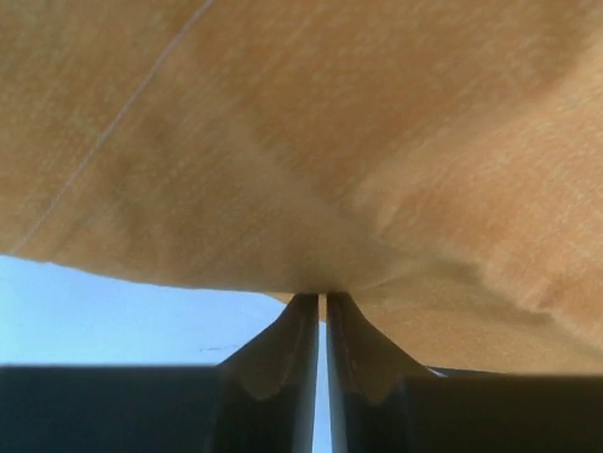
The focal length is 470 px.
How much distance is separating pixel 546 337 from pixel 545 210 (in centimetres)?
5.0

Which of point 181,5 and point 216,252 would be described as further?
point 216,252

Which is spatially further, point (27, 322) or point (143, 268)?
point (27, 322)

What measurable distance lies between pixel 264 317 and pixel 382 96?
12.4 cm

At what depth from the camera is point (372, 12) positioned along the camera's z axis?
0.069 metres

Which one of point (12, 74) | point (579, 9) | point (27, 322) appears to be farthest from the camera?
point (27, 322)

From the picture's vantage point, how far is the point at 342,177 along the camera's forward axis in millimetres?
90

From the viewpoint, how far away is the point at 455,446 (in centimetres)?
3.0

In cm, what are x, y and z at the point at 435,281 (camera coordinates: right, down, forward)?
(3.5, 1.4, 12.0)

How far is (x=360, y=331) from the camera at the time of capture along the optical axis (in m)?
0.099

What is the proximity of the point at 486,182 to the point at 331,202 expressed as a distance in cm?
3.1

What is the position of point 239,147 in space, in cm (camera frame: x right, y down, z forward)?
(-1.2, -1.5, 9.1)

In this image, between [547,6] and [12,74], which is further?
[12,74]

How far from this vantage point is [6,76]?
0.282 feet

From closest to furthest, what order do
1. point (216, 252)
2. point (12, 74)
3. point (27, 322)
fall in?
1. point (12, 74)
2. point (216, 252)
3. point (27, 322)

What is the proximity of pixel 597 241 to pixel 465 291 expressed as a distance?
0.033 metres

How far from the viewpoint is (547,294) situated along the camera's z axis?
0.359 ft

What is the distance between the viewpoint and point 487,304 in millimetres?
122

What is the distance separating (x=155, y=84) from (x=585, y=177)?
0.278 ft

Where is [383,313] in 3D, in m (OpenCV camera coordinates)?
(0.025, 0.026, 0.141)

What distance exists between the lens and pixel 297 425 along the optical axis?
0.246ft

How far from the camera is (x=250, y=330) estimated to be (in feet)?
0.620

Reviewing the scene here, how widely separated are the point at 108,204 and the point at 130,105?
1.16 inches
